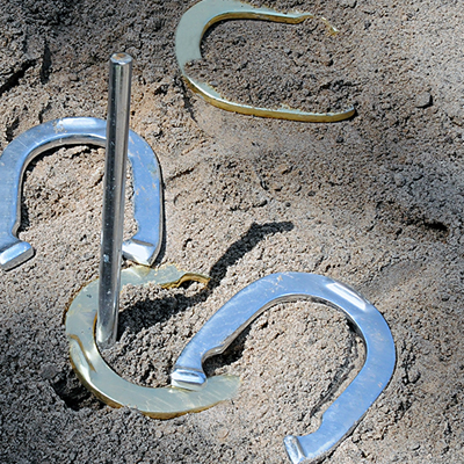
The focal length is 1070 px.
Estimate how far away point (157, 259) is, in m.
1.19
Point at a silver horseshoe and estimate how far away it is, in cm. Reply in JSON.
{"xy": [72, 137], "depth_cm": 128.9}
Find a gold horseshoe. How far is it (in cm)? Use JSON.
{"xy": [118, 384], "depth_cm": 107.7}
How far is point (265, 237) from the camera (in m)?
1.20
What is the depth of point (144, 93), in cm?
136.0
